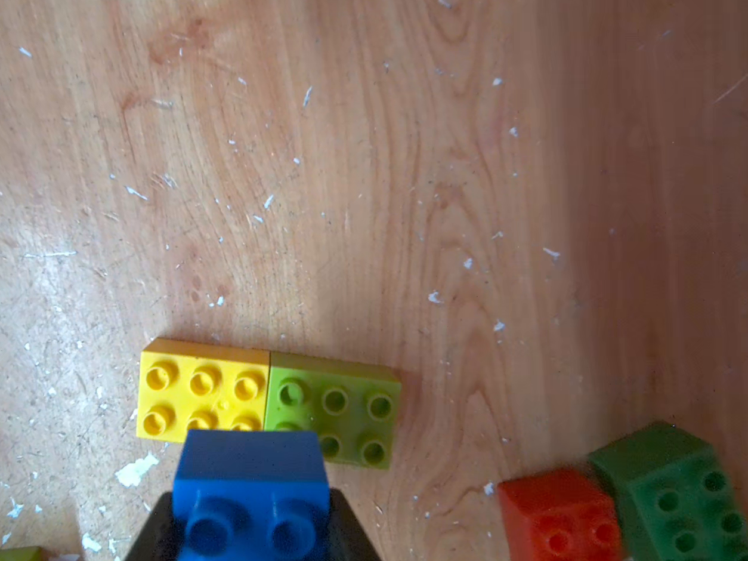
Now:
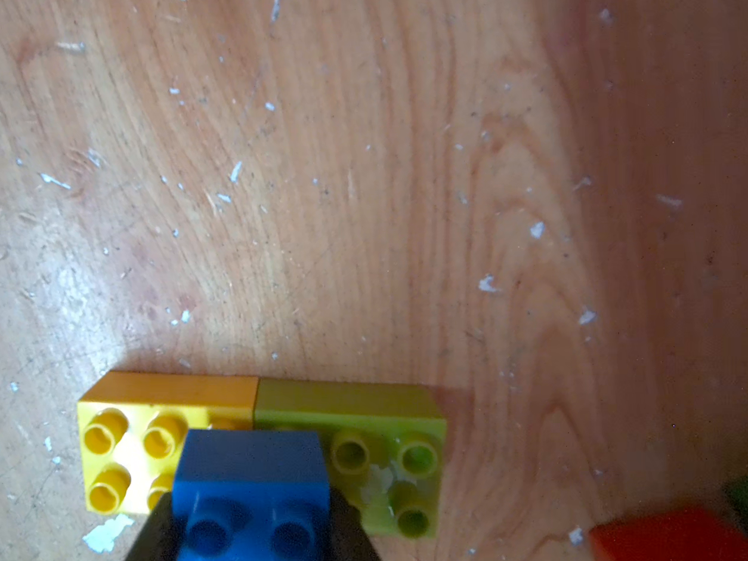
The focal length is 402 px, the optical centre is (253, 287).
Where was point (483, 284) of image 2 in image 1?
[431, 297]
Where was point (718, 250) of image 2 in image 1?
[581, 288]
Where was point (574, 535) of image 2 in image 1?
[487, 488]
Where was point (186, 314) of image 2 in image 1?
[221, 299]
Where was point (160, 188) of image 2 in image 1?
[213, 207]
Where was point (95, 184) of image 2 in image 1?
[166, 199]
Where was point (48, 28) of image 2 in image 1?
[147, 89]
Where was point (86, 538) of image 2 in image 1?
[117, 474]
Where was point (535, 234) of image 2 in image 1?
[466, 265]
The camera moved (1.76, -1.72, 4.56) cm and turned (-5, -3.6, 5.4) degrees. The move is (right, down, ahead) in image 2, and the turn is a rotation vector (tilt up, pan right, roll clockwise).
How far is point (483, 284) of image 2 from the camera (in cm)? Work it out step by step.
Match in image 1: (431, 297)
Lens distortion: small
With the camera's turn undone = (431, 297) rotated by (5, 3.6, -5.4) degrees = (461, 243)
Disparity in y = 243 - 284 = -41 px
Pixels from centre = 243 - 287 = -44 px
Depth = (focal length * move down - pixels from centre * move ahead) / disparity = (402 * (-1.72) - (-44) * 4.56) / (-41) = (-691.44 - (-200.64)) / (-41) = -490.8 / (-41) = 12.0 cm
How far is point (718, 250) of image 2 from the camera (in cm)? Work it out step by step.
Match in image 1: (581, 288)
Lens distortion: small
With the camera's turn undone = (581, 288) rotated by (5, 3.6, -5.4) degrees = (625, 218)
Disparity in x = 625 - 718 = -93 px
Pixels from centre = 625 - 253 = 372 px
Depth = (focal length * move right - pixels from centre * move ahead) / disparity = (402 * 1.76 - 372 * 4.56) / (-93) = (707.52 - 1696.32) / (-93) = -988.8 / (-93) = 10.6 cm
